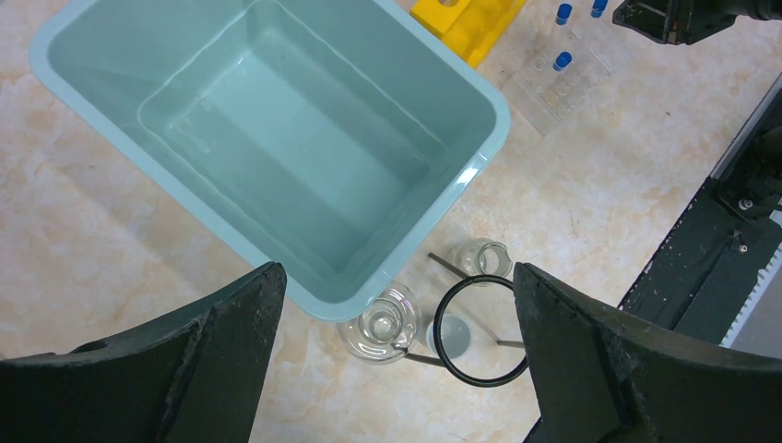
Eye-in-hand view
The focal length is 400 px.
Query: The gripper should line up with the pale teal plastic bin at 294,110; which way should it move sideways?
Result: left
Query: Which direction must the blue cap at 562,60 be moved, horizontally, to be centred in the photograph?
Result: left
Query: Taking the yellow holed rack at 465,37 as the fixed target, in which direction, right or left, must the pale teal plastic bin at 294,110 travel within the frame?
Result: right
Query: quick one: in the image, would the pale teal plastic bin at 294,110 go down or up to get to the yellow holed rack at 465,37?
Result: up
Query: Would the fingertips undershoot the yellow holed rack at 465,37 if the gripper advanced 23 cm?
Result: yes
